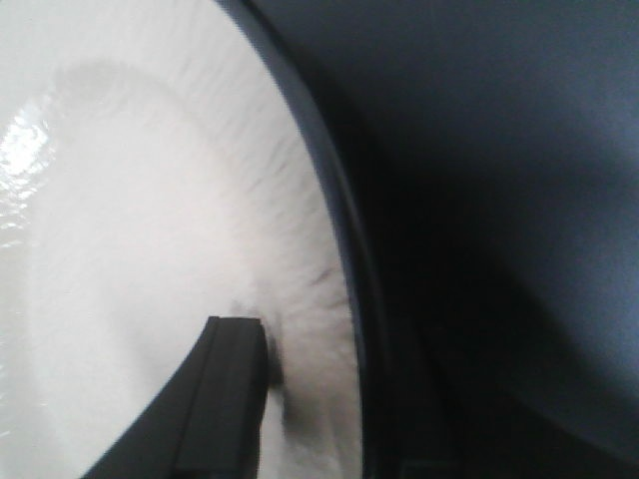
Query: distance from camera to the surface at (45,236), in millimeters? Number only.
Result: 176
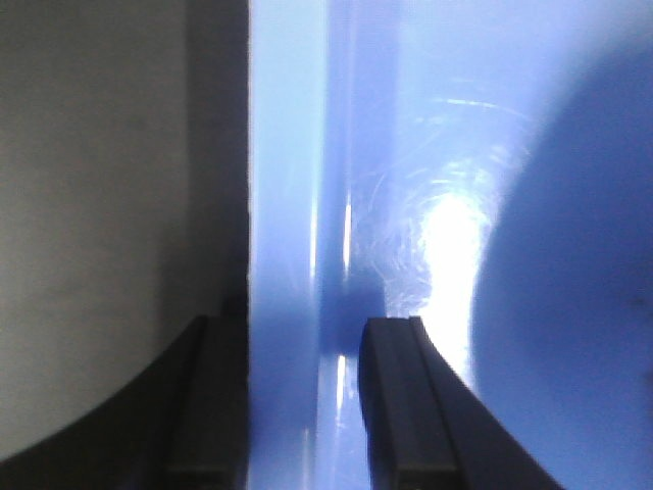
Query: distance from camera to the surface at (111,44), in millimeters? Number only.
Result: 117
